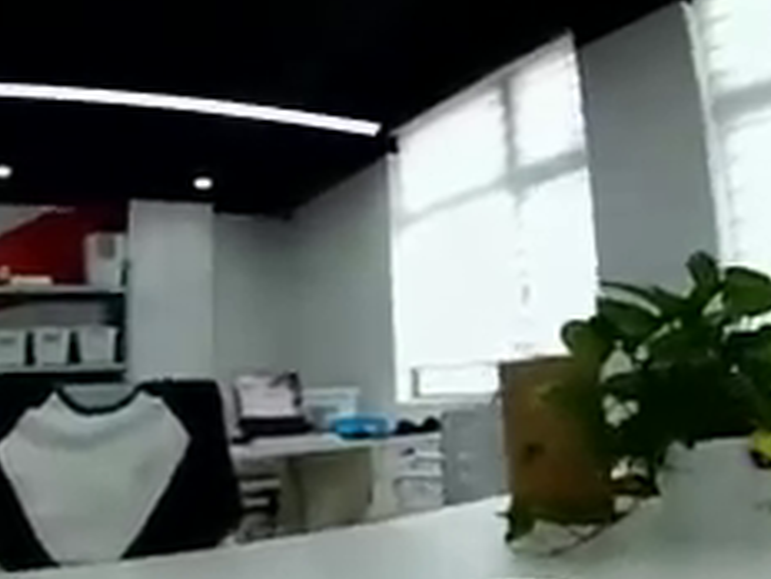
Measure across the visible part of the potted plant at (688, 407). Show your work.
Real span ~ 30.6 cm
Endpoints: (659, 493), (736, 266)
Span in pixels = sqrt((736 - 659)**2 + (493 - 266)**2) = 240 px
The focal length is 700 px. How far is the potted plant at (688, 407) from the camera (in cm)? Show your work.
Depth = focal length * real span / span in pixels = 700 * 30.6 / 240 = 89.2 cm
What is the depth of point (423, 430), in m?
3.50
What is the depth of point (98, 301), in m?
4.47
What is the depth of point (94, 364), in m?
4.30
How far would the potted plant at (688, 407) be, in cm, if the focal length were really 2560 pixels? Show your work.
Depth = focal length * real span / span in pixels = 2560 * 30.6 / 240 = 326.4 cm
